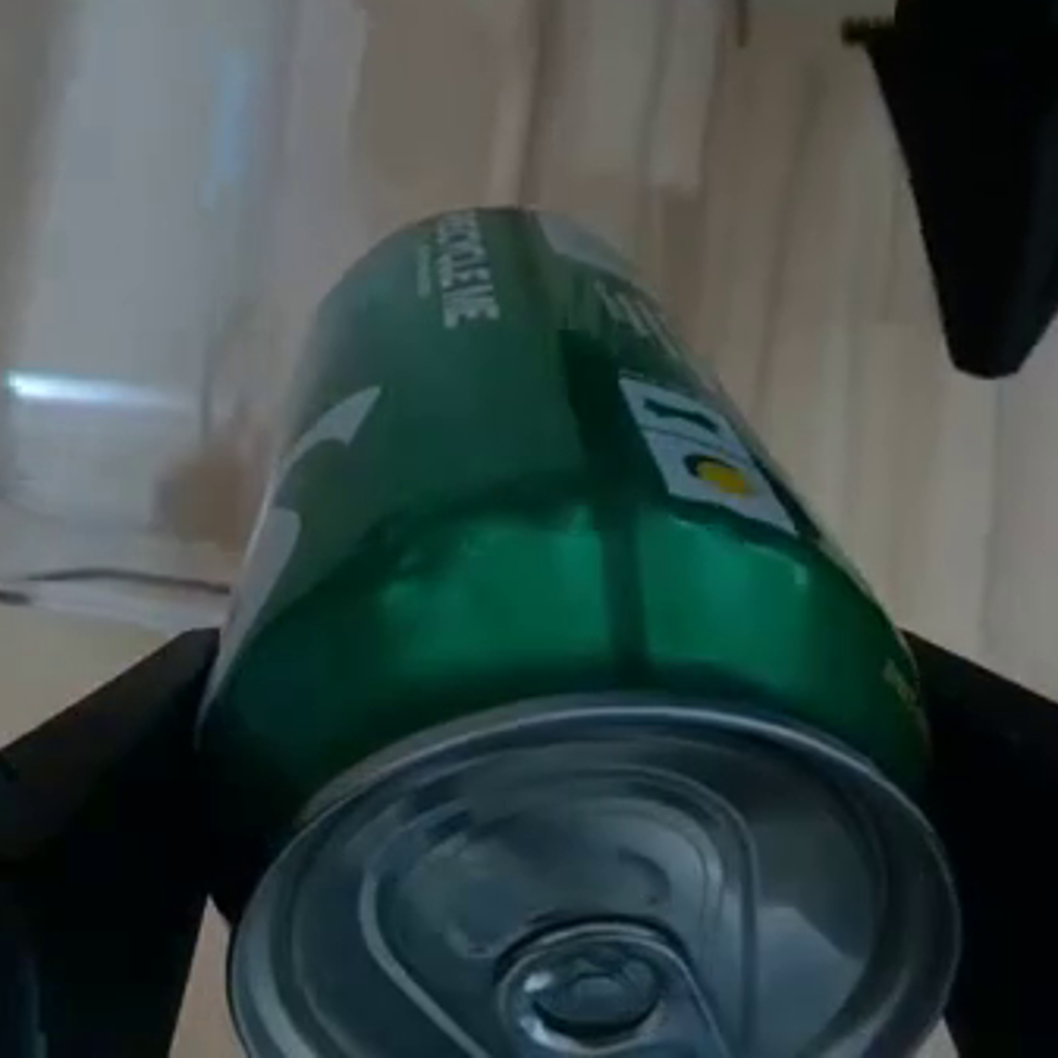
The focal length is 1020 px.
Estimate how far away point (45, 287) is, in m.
0.292
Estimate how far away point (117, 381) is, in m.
0.295
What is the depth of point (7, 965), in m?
0.058
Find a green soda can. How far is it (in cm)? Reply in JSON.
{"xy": [566, 729], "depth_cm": 6.9}
